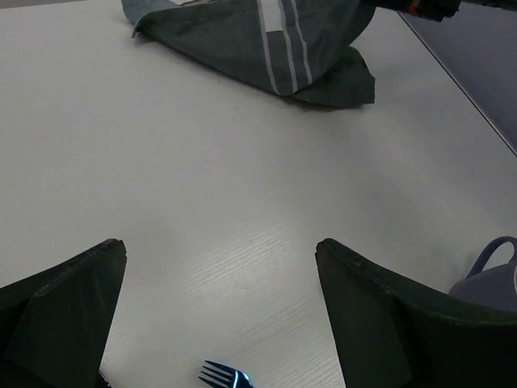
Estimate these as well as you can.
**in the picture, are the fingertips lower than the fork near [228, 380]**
no

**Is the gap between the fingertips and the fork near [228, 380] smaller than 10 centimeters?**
no

